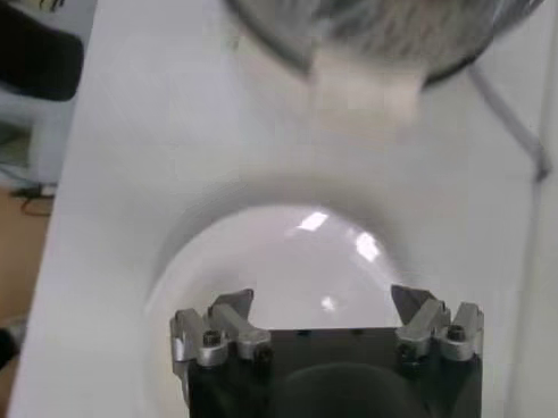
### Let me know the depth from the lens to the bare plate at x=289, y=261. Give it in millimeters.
450 millimeters

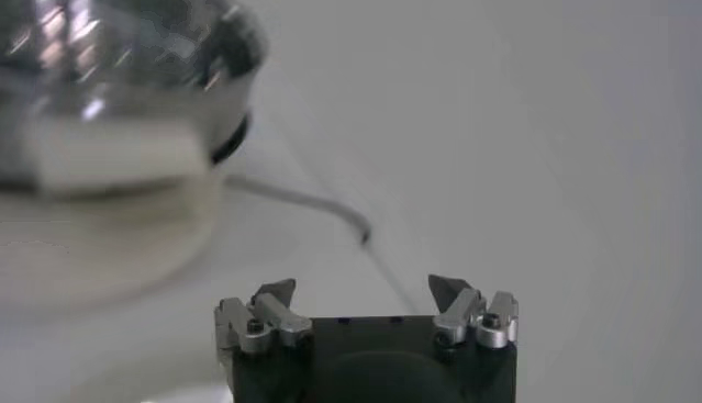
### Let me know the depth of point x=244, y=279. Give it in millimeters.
410 millimeters

